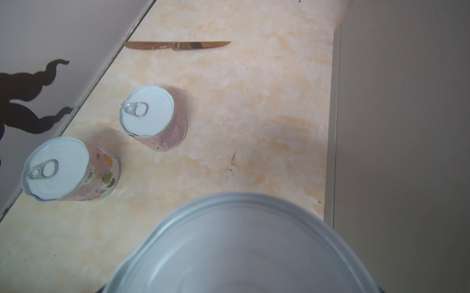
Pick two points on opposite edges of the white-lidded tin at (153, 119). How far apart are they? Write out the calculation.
Actual size ≈ 6.7 cm
Opposite edges: (130, 135), (174, 106)
Size in pixels = √((174 - 130)² + (135 - 106)²) = 53 px
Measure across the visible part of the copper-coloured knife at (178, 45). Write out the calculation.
Actual size ≈ 20.0 cm
Opposite edges: (125, 46), (222, 45)
Size in pixels = √((222 - 125)² + (46 - 45)²) = 97 px
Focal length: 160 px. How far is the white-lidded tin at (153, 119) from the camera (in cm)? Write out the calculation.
Distance = focal length × actual size / size in pixels = 160 × 6.7 / 53 = 20.2 cm
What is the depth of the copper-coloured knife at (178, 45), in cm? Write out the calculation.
Distance = focal length × actual size / size in pixels = 160 × 20.0 / 97 = 33.0 cm
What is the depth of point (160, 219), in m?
0.235
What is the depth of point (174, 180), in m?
0.254
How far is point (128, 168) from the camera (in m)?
0.259
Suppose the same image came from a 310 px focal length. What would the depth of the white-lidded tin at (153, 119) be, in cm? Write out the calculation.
Distance = focal length × actual size / size in pixels = 310 × 6.7 / 53 = 39.2 cm
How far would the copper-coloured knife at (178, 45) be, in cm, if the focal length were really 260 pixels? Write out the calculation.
Distance = focal length × actual size / size in pixels = 260 × 20.0 / 97 = 53.6 cm
